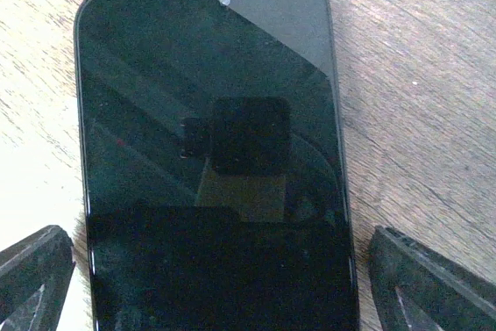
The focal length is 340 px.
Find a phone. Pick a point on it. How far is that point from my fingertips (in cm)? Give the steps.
Where the fingertips would meet: at (219, 247), depth ≈ 9.5 cm
Phone: at (218, 211), depth ≈ 9.1 cm
Ahead = object depth - fingertip depth = 9.1 - 9.5 = -0.4 cm
Right of the fingertips ≈ 0.0 cm
Down from the fingertips ≈ -1.1 cm
Straight-line distance = sqrt(ahead^2 + right^2 + down^2) = sqrt((-0.4)^2 + 0.0^2 + (-1.1)^2) = 1.2 cm
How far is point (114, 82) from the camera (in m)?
0.093
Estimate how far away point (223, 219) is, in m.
0.090
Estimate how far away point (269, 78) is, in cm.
9.3
